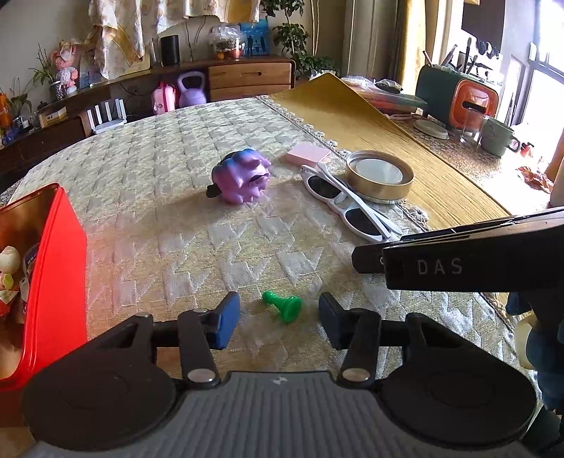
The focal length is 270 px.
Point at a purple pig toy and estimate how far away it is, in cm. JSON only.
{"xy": [243, 180], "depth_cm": 21.9}
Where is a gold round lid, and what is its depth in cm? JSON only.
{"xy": [379, 176], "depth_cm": 25.5}
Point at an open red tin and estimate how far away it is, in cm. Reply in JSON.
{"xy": [53, 268], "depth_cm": 12.1}
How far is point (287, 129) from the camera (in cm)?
39.5
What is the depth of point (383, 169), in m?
0.267
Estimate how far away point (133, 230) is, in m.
0.218
